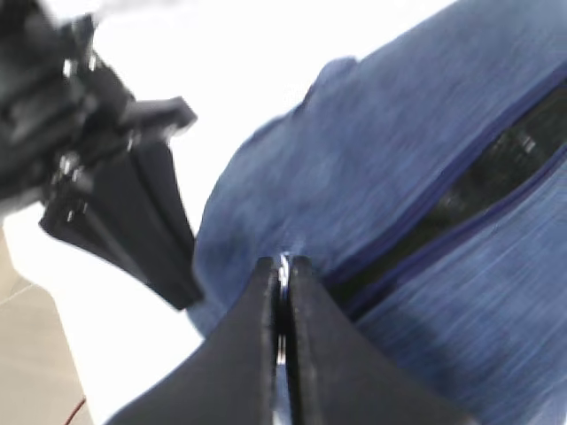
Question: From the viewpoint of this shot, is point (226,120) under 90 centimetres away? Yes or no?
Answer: yes

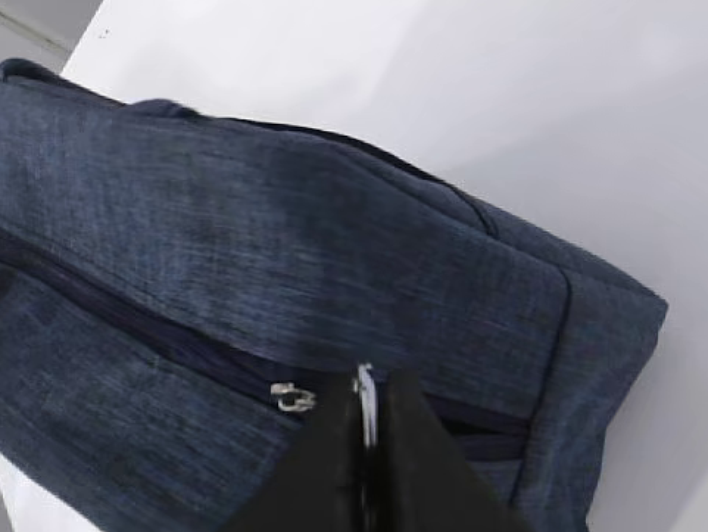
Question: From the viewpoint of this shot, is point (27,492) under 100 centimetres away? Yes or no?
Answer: yes

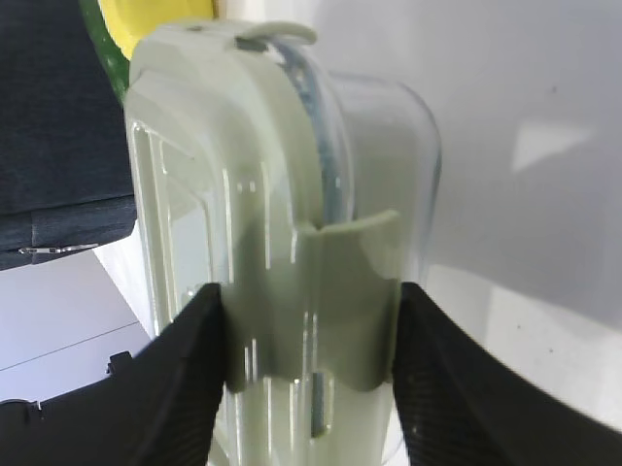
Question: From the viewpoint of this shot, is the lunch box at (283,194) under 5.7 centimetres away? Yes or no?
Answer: no

